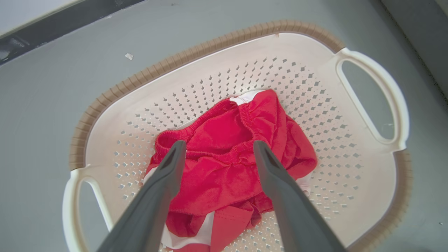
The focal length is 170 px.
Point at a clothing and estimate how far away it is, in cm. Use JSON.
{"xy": [221, 190], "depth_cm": 25.1}
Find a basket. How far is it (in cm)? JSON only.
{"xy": [284, 56], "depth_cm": 20.7}
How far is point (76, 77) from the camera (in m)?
0.317
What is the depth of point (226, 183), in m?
0.255
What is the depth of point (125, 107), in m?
0.171
